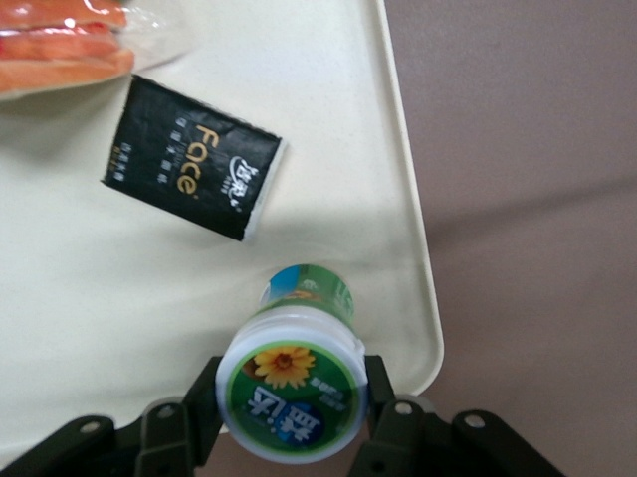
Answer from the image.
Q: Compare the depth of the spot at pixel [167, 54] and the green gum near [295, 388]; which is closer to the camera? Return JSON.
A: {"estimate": "green gum near [295, 388]"}
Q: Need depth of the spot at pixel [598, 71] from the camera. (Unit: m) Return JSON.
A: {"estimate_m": 0.186}
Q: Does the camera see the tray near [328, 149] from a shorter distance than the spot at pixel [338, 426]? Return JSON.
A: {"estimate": false}
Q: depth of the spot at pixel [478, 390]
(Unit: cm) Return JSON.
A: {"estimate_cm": 22.9}
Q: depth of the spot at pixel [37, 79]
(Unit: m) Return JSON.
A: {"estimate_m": 0.149}
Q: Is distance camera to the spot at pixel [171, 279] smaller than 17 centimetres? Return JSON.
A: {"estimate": false}
